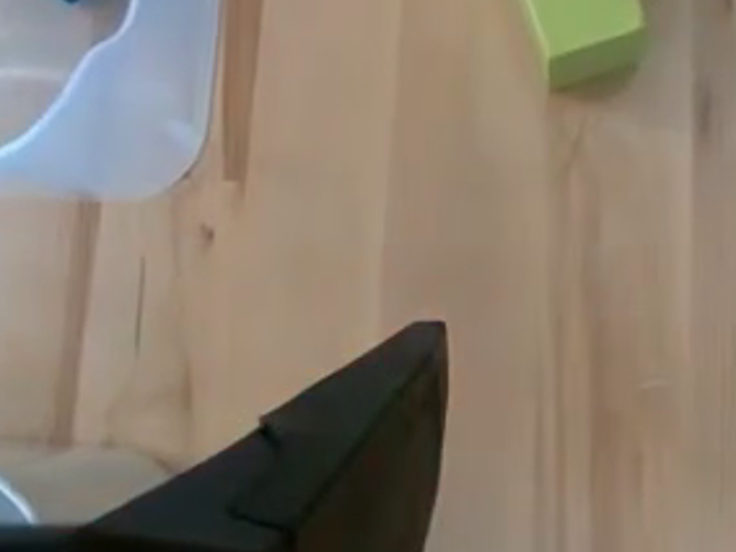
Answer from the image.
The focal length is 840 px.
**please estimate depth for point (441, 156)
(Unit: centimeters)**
About 24.3 centimeters.

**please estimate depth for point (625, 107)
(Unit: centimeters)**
About 23.2 centimeters.

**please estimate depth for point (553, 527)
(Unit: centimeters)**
About 22.6 centimeters.

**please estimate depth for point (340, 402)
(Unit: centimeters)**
About 8.3 centimeters.

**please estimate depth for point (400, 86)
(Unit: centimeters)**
About 24.8 centimeters.

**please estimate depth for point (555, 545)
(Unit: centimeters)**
About 22.6 centimeters.

